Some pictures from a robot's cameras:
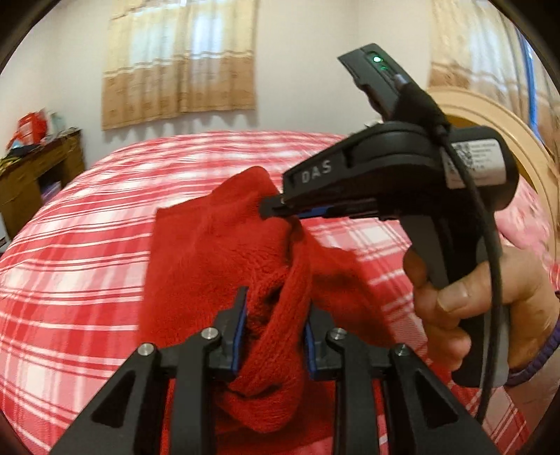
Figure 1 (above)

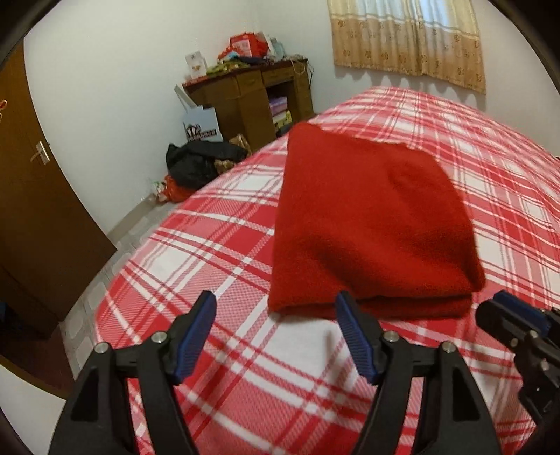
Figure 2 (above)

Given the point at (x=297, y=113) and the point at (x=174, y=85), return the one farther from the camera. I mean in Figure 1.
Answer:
The point at (x=297, y=113)
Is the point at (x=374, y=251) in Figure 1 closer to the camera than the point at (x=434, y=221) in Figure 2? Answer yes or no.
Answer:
No
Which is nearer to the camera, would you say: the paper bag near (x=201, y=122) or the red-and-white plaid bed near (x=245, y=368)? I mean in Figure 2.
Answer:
The red-and-white plaid bed
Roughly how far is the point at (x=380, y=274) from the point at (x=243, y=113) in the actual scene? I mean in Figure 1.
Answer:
6.3 ft
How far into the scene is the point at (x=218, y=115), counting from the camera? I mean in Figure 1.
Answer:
5.4 ft
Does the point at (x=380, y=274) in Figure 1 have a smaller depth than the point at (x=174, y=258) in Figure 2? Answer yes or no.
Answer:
No
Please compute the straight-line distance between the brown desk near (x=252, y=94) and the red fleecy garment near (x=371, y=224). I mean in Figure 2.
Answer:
5.1 ft
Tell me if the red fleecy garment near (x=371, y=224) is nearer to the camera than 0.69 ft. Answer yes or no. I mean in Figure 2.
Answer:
Yes
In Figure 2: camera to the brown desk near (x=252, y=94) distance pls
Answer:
4.2 ft
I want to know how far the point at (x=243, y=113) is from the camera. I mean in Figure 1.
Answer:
5.5 ft
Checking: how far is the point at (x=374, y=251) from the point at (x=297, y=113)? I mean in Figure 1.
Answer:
6.4 ft
